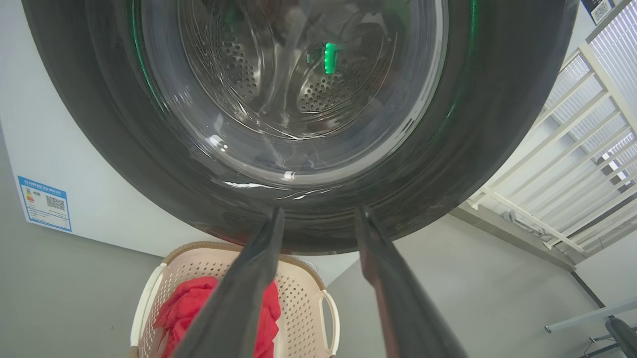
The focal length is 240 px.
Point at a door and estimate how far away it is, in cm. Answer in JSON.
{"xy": [448, 164], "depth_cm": 28.5}
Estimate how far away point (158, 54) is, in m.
0.25
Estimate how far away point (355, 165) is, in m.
0.34
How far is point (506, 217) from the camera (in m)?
1.68
